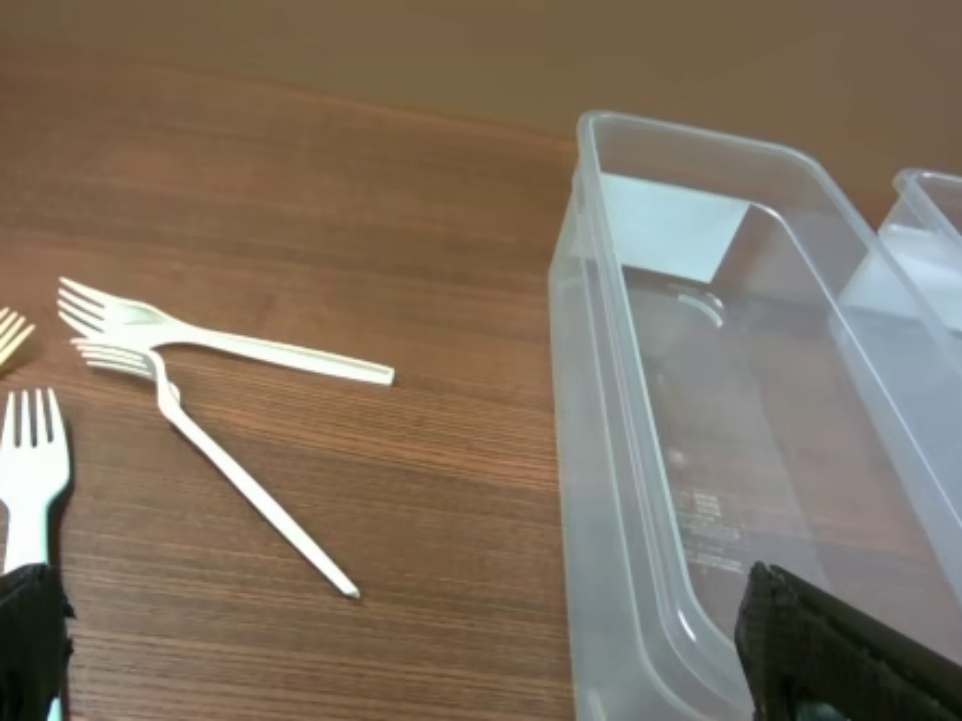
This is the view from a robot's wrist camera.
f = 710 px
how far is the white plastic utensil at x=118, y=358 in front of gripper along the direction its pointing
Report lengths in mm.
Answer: 220
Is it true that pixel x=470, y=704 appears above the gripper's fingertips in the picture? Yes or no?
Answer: no
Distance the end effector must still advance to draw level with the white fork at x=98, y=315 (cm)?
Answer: 24.8
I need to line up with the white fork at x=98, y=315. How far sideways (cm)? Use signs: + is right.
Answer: -15.2
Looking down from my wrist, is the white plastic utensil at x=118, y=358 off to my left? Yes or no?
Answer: yes
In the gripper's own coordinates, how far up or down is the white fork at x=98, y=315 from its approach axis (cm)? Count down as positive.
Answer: 6.4
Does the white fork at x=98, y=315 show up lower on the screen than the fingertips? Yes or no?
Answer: no
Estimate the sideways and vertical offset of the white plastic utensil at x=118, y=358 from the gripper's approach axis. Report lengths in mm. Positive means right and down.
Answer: (-134, 74)
